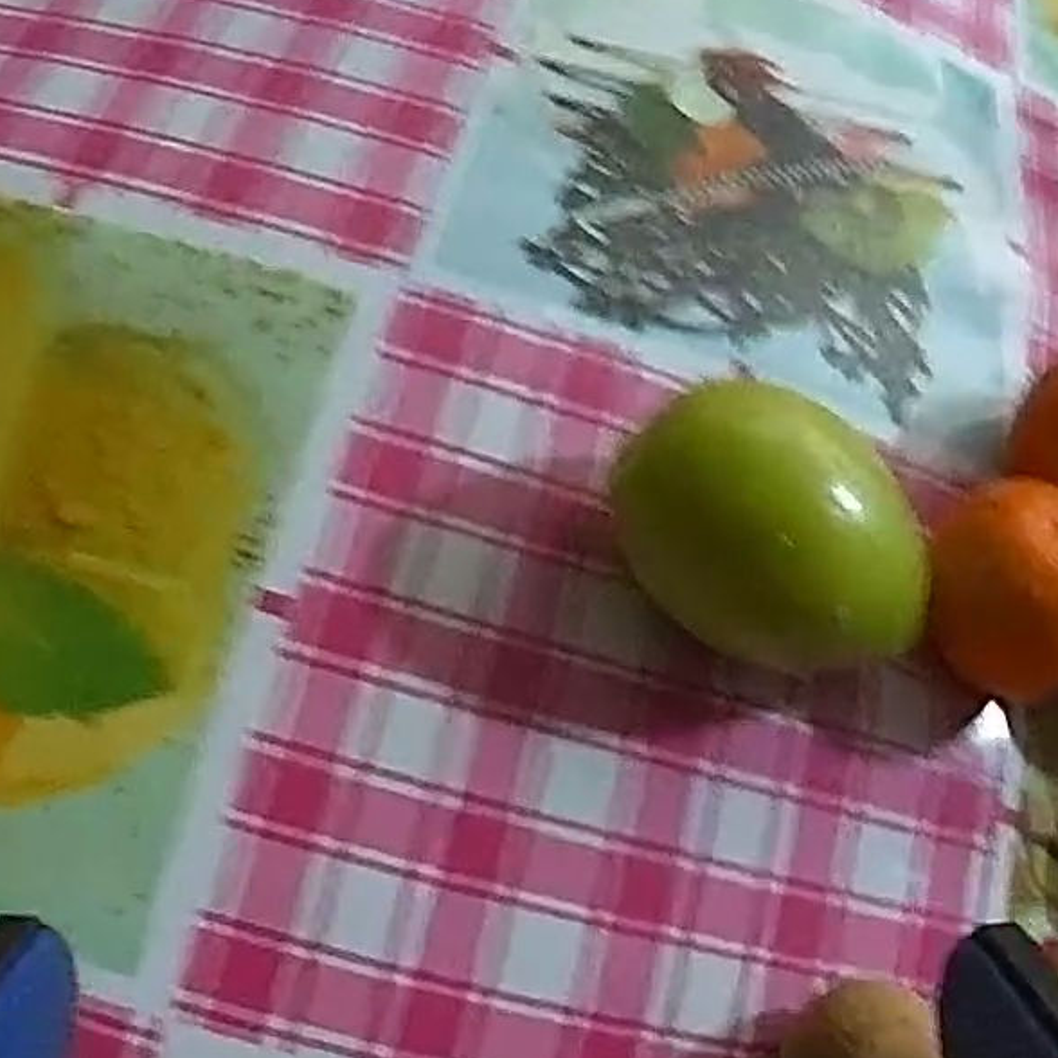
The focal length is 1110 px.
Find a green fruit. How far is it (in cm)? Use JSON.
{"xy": [756, 515], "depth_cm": 14.7}
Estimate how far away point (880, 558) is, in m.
0.15
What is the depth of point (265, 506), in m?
0.17
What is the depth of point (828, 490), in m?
0.15
